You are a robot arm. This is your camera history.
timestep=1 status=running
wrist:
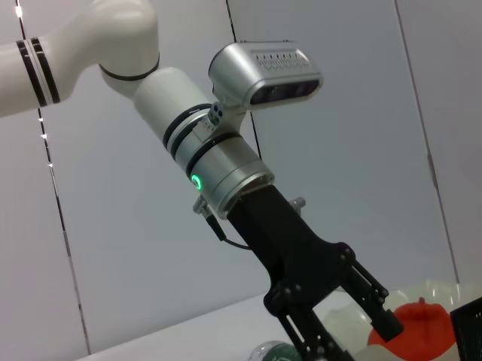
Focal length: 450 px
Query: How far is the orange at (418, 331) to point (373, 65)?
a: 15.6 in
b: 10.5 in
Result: a: 15.6 in
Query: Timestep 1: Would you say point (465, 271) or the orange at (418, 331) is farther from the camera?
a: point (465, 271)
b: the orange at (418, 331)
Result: a: point (465, 271)
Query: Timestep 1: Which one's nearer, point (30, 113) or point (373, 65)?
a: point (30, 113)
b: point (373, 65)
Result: b: point (373, 65)
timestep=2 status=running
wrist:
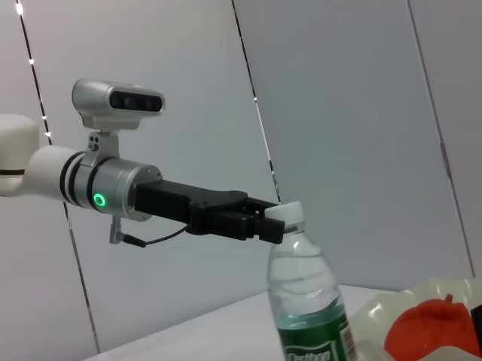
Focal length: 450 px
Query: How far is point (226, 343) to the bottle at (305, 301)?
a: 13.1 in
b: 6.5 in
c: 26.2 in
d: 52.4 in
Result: a: 13.1 in
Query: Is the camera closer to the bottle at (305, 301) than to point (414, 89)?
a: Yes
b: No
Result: a: Yes
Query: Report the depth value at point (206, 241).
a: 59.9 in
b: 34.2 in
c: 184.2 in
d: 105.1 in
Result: b: 34.2 in
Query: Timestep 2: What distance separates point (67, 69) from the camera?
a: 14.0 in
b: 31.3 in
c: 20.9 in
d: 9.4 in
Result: b: 31.3 in
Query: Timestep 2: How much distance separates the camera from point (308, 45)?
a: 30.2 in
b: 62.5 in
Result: a: 30.2 in
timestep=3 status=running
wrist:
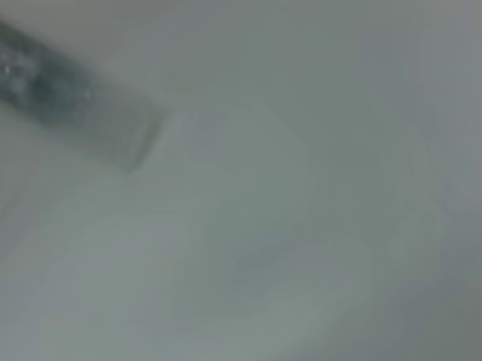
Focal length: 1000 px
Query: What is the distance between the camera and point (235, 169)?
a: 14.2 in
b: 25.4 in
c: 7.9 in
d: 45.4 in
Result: c: 7.9 in
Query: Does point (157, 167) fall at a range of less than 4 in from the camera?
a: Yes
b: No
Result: b: No
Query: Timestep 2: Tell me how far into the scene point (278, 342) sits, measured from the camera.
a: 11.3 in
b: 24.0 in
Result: b: 24.0 in
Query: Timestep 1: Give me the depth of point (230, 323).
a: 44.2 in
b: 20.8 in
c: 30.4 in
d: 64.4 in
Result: c: 30.4 in
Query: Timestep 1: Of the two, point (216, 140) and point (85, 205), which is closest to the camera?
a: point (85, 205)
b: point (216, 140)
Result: b: point (216, 140)
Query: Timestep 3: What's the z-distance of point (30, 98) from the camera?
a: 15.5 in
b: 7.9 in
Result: b: 7.9 in
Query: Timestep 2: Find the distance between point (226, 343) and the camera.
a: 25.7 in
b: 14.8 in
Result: a: 25.7 in
